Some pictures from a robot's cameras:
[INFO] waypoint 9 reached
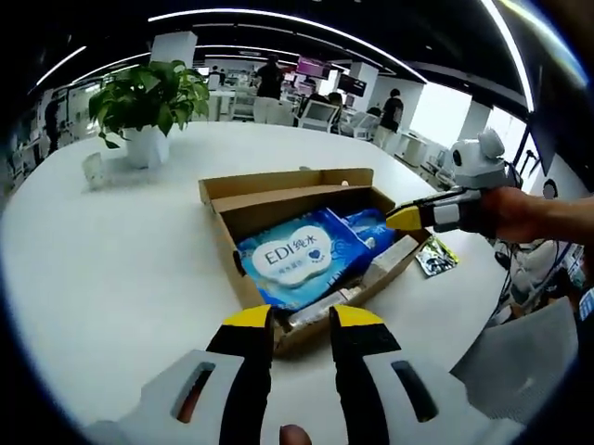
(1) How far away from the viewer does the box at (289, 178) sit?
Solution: 43.0 centimeters.
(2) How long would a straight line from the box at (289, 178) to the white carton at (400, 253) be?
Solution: 28.1 centimeters.
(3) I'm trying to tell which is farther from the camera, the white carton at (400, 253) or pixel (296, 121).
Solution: Pixel (296, 121).
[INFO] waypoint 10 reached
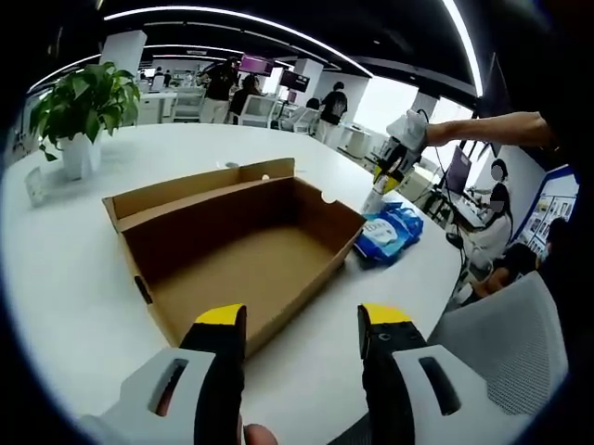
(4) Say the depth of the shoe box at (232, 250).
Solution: 27.7 centimeters.
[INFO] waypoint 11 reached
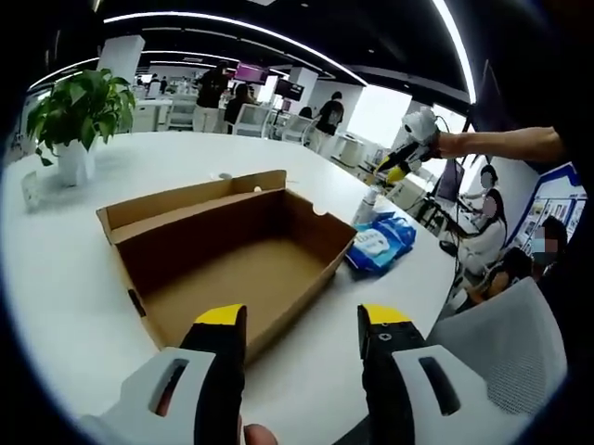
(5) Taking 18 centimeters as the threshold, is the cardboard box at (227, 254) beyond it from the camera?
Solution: Yes.
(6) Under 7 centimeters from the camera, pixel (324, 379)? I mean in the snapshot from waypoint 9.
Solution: No.
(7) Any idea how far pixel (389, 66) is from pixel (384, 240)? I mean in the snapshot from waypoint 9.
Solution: 670.3 centimeters.
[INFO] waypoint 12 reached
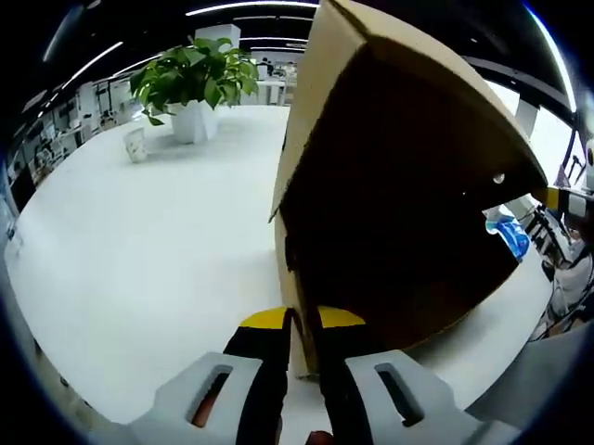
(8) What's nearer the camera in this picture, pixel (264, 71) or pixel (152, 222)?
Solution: Pixel (152, 222).
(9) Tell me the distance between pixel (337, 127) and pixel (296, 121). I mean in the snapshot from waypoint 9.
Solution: 75.0 centimeters.
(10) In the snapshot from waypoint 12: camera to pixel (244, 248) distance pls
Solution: 22.8 centimeters.
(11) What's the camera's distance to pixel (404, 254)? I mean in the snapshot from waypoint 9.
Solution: 26.3 centimeters.
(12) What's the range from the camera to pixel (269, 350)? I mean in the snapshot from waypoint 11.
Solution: 18.9 centimeters.
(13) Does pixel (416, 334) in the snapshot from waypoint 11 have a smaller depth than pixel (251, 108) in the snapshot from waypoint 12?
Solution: Yes.
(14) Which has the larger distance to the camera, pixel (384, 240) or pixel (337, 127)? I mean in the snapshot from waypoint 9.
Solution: Pixel (337, 127).
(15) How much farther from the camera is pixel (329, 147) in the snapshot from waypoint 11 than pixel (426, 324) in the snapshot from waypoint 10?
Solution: 378.5 centimeters.
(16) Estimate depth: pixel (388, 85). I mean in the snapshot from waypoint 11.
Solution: 406.9 centimeters.
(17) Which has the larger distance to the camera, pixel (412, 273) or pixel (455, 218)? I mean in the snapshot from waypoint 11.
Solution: Pixel (455, 218).
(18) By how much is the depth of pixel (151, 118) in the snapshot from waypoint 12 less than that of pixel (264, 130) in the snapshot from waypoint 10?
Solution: 63.2 centimeters.
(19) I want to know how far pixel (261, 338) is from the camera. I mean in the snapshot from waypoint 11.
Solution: 16.0 centimeters.
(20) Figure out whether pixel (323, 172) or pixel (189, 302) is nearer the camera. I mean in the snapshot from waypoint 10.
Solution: Pixel (189, 302).
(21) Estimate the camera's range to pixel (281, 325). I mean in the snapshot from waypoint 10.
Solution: 20.3 centimeters.
